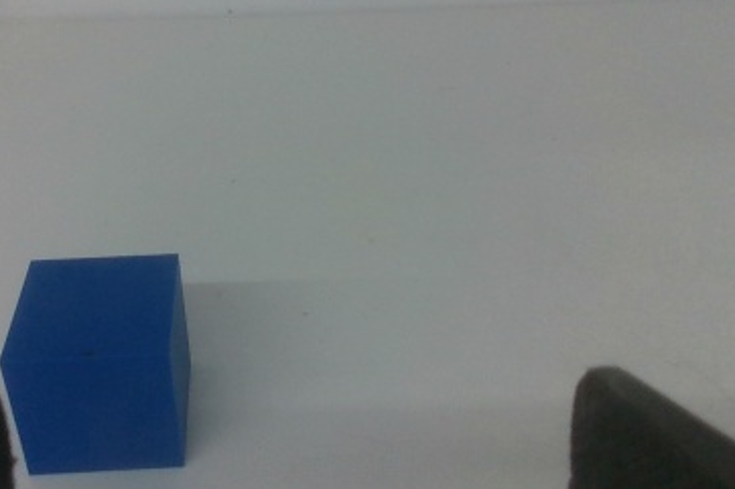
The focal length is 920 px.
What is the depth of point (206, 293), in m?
0.372
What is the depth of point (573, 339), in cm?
34.0
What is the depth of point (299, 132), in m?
0.480
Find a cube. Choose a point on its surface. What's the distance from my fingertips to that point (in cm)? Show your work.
Where the fingertips would meet: pixel (299, 449), depth ≈ 11.9 cm
Cube: pixel (100, 362), depth ≈ 26.8 cm
Ahead = object depth - fingertip depth = 26.8 - 11.9 = 14.9 cm
Right of the fingertips ≈ -5.3 cm
Down from the fingertips ≈ 1.3 cm
Straight-line distance = √(ahead² + right² + down²) = √(14.9² + (-5.3)² + 1.3²) = 15.9 cm
